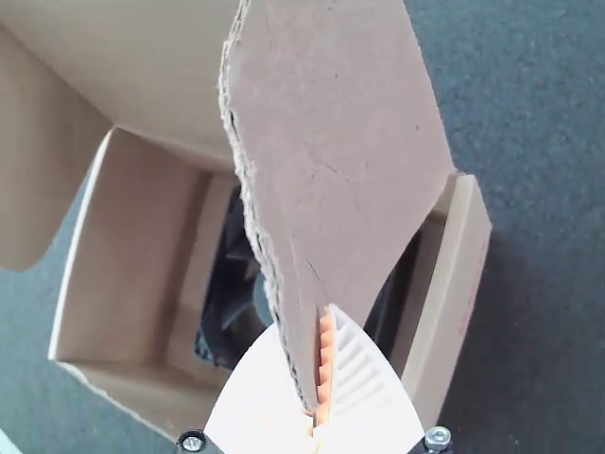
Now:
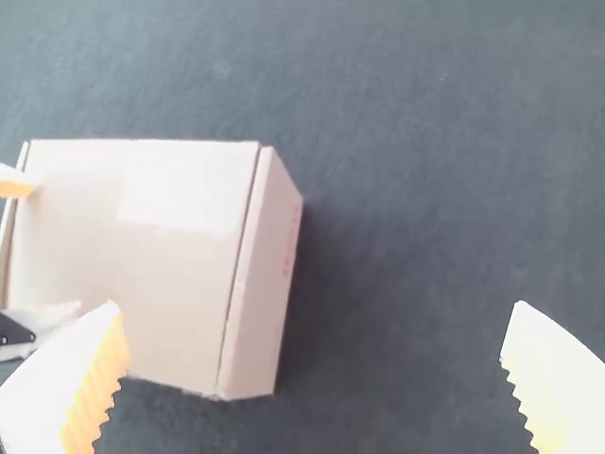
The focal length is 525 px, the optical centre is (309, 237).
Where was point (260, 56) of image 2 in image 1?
[419, 29]
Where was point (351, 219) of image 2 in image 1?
[544, 258]
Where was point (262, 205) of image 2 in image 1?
[450, 269]
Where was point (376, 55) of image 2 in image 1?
[563, 36]
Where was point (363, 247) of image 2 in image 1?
[557, 296]
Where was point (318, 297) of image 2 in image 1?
[498, 359]
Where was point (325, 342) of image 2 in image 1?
[500, 417]
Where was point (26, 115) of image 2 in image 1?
hidden
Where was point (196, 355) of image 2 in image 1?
out of view
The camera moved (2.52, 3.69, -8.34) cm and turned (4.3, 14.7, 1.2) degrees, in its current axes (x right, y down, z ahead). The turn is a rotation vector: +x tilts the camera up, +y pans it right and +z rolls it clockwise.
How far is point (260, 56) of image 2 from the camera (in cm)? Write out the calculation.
Match in image 1: (419, 29)
Lens distortion: too large to triangulate
Depth ≈ 37.2 cm
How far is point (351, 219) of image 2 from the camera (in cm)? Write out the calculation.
Match in image 1: (544, 258)
Lens distortion: too large to triangulate
Depth ≈ 32.8 cm
